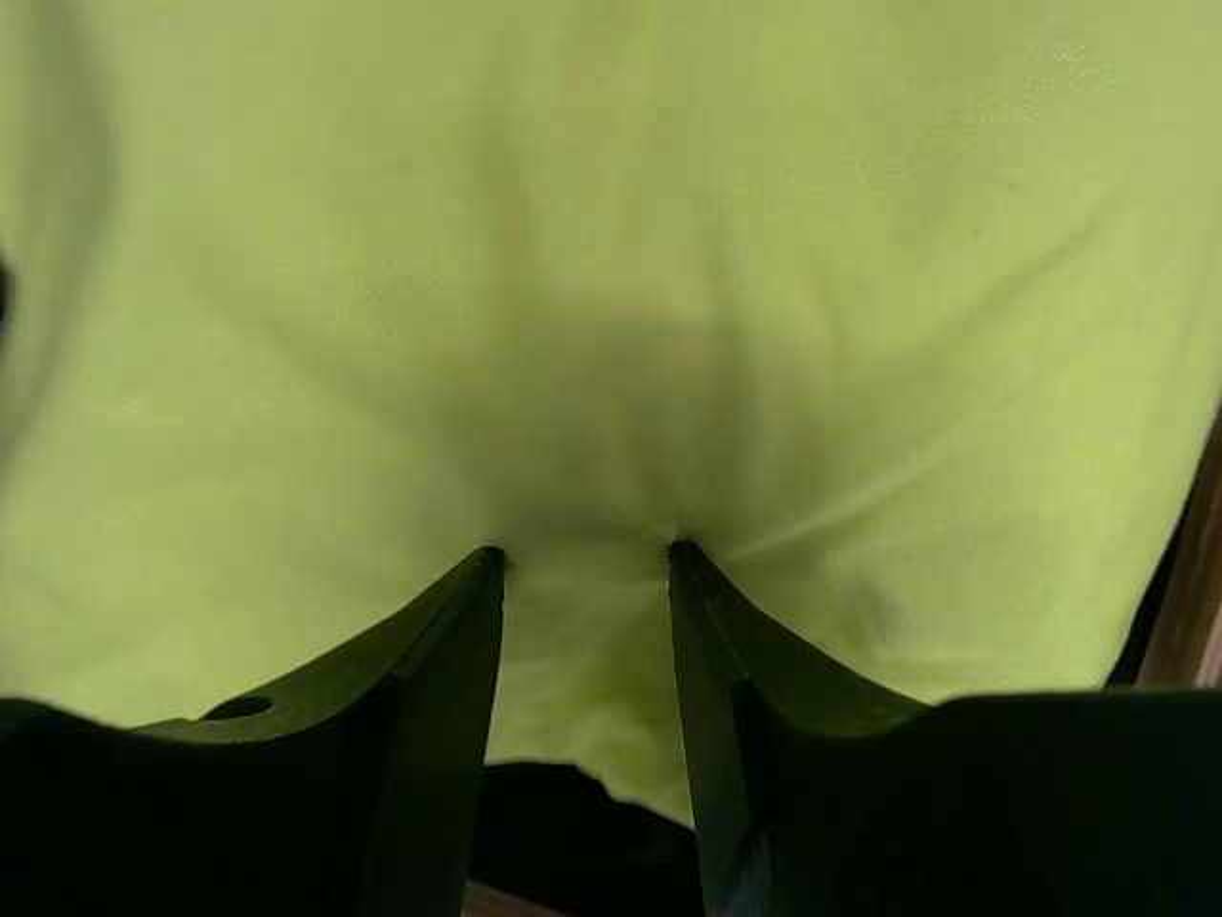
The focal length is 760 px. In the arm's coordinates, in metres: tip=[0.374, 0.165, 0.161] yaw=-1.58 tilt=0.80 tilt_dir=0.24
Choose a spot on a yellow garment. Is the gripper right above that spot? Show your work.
Yellow garment: pixel (833, 291)
Going straight down, the gripper lands at: (588, 561)
Error right in the picture ≈ 0.046 m
Error up in the picture ≈ 0.049 m
Picture right, in the arm's axes = (cos(yaw), sin(yaw)) = (cos(-1.58), sin(-1.58)) = (-0.009, -1.000)
Picture up, in the arm's axes = (-sin(yaw), cos(yaw)) = (1.000, -0.009)
Move = error right · picture right + error up · picture up = 0.046 · (-0.009, -1.000) + 0.049 · (1.000, -0.009) = (0.049, -0.046) m
New position = tip + move = (0.374, 0.165) + (0.049, -0.046) = (0.423, 0.119) m
Length of the move = √(0.049² + (-0.046)²) = 0.067 m
Lined up (within 0.02 m)? 0.067 ≥ 0.02, so no
